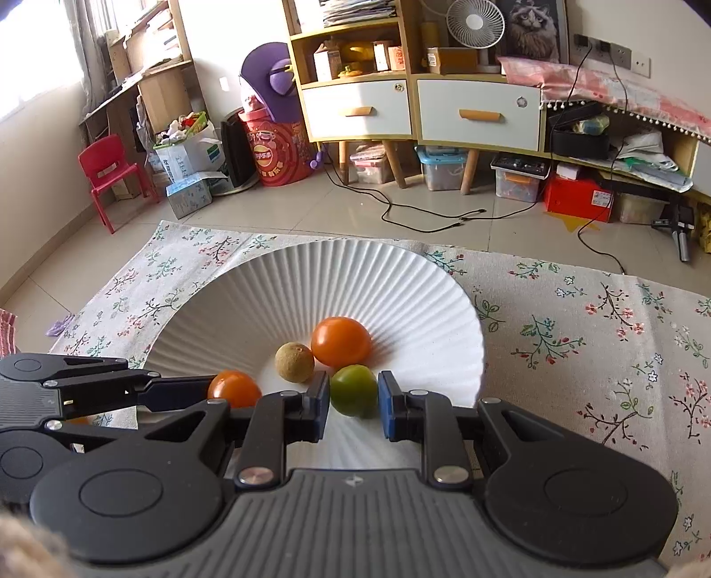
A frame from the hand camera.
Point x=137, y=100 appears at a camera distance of 1.179 m.
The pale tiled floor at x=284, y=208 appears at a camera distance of 1.129 m.
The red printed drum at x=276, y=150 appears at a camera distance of 1.176 m.
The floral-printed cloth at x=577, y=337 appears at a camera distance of 0.193 m.
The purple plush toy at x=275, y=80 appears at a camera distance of 0.961 m.
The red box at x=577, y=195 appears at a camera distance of 0.793 m.
